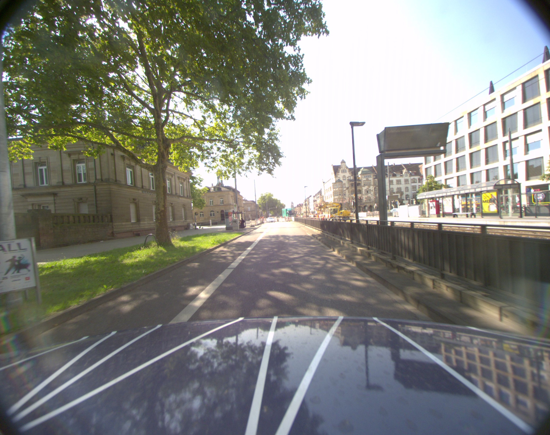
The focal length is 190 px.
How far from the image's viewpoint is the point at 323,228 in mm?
12541

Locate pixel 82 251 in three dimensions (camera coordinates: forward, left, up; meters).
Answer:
(11.85, 11.87, -1.95)

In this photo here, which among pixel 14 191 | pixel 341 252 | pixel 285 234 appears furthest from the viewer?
pixel 14 191

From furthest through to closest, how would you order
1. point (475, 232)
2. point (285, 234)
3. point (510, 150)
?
point (510, 150) → point (285, 234) → point (475, 232)

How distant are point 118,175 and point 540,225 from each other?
3046 centimetres

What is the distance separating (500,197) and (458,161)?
103 ft

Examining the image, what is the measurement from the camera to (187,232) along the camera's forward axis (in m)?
25.0

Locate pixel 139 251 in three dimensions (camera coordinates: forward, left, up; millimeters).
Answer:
(10185, 7187, -1657)

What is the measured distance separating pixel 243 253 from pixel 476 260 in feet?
25.5

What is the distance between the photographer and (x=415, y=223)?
19035 millimetres

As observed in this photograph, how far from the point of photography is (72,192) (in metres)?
17.6

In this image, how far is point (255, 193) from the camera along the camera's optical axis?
6066cm

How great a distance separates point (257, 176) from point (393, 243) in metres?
12.2

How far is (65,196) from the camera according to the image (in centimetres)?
1763

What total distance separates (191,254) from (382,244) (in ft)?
24.0

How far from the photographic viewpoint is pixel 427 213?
2260cm

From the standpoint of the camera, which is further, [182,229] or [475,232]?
[182,229]

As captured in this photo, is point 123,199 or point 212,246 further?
point 123,199

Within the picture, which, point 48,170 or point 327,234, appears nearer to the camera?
point 327,234

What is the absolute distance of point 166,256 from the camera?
28.6 feet

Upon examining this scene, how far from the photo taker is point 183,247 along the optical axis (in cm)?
1100

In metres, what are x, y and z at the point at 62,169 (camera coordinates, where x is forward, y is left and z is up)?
(17.70, 19.60, 4.56)

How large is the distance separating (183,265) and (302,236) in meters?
9.35
